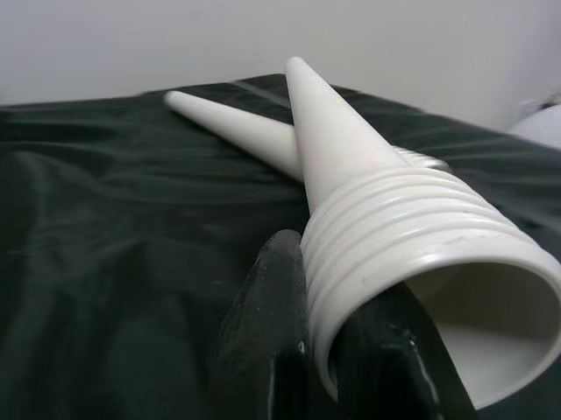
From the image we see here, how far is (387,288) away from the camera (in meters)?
0.060

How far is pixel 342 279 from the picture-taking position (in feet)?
0.213

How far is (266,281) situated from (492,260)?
0.039 m

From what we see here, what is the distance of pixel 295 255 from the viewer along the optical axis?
6.8 centimetres

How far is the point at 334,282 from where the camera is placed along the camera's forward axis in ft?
0.215

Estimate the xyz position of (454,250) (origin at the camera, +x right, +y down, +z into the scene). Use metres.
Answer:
(0.029, 0.008, 0.059)

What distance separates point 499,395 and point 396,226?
0.147 feet

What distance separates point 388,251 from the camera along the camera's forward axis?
63 millimetres

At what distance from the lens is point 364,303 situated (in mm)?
60

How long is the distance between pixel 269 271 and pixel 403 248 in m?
0.024

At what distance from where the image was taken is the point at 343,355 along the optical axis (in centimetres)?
6.3

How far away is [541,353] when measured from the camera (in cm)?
6.9

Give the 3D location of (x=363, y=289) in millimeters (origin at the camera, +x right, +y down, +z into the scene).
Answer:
(14, 14, 61)

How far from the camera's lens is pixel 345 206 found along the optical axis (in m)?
0.077

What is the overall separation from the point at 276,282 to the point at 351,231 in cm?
1.9

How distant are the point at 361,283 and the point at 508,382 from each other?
4.3cm

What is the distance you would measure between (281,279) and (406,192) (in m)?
0.032

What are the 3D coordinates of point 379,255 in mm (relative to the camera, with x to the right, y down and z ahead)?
(18, 9, 63)
